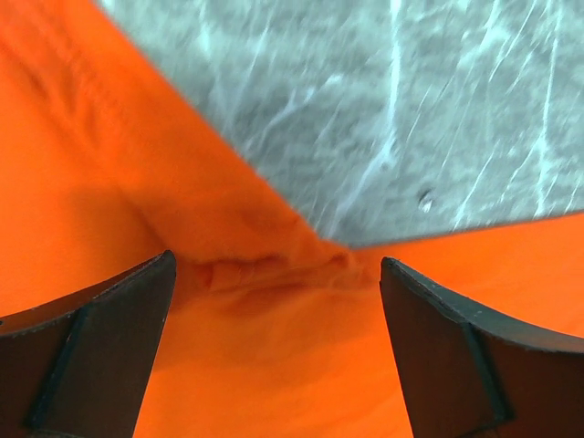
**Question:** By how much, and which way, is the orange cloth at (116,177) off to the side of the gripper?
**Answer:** 6.6 centimetres to the left.

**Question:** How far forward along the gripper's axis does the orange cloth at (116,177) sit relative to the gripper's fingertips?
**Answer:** About 2.5 centimetres.

